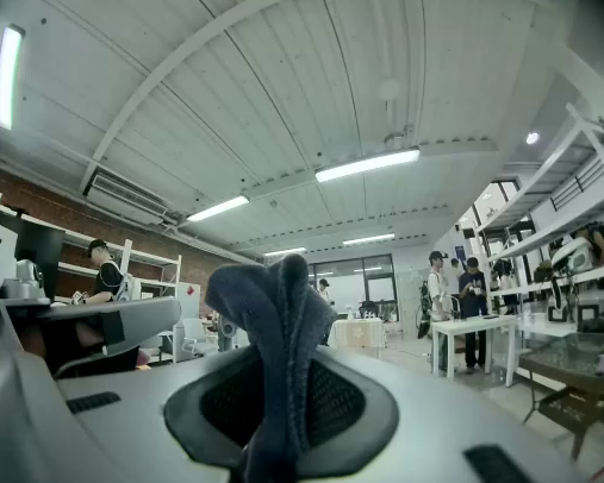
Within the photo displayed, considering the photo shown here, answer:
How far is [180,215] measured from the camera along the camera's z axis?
323.6 centimetres

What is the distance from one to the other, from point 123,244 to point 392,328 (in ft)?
22.528

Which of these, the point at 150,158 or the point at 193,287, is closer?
the point at 150,158

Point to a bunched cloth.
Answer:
[278,317]

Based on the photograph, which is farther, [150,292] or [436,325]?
[150,292]

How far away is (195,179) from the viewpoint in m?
2.370

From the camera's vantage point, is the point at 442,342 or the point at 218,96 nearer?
the point at 218,96

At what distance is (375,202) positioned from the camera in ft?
11.139

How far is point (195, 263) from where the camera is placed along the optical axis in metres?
3.938

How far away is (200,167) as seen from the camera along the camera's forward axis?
7.129 feet

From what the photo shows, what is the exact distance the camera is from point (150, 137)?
5.033ft

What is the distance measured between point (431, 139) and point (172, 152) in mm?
3279

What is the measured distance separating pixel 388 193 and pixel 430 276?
1607 millimetres

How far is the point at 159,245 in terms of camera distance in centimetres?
306.3

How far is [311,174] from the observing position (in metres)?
2.420

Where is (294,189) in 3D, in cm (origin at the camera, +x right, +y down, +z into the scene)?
(-11.0, -85.5, 291.0)

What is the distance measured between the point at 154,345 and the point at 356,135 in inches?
142.33

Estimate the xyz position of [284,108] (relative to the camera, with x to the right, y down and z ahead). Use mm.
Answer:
(-154, -1344, 1601)
